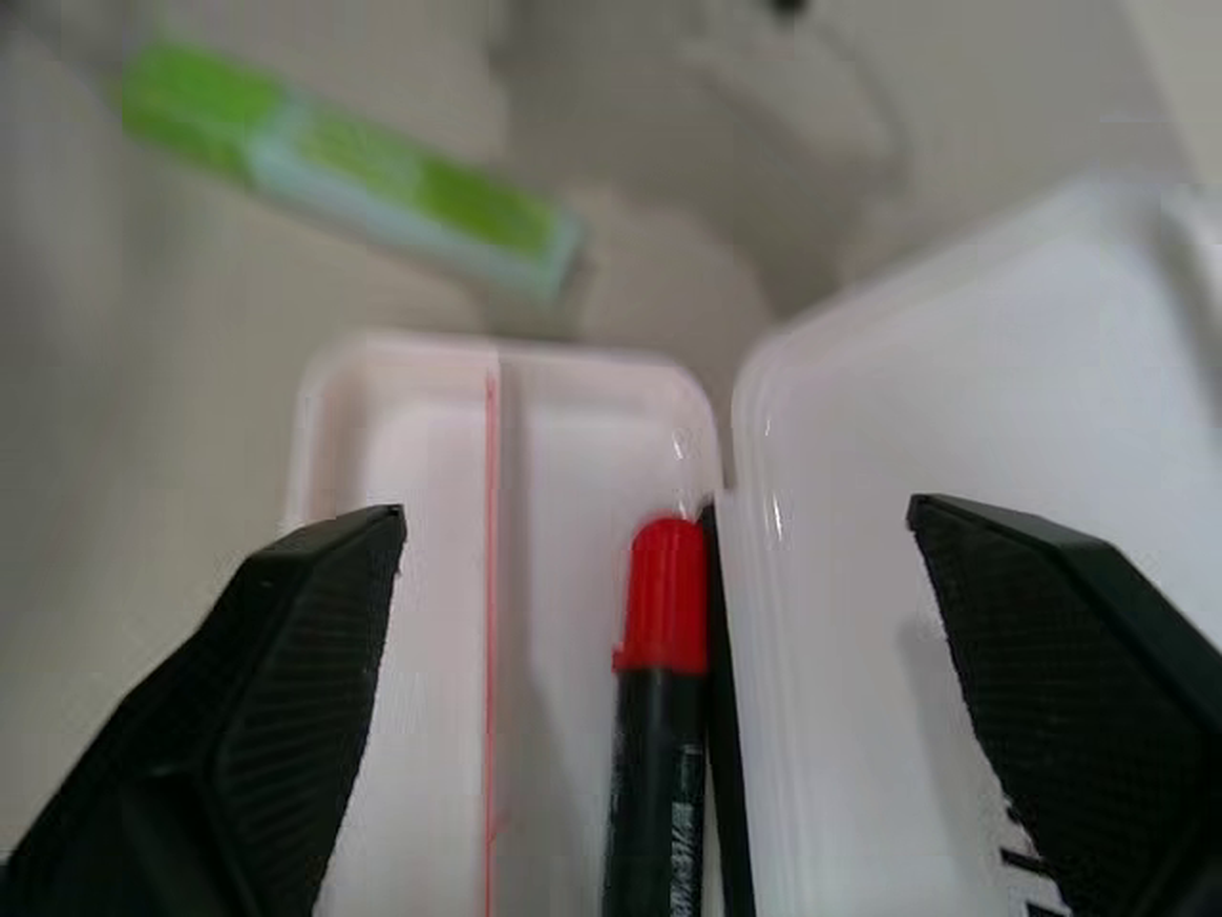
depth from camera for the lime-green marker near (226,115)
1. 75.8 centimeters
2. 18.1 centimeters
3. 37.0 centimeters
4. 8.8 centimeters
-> 2.
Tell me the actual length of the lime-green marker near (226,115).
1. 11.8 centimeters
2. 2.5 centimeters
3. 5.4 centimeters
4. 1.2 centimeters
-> 1.
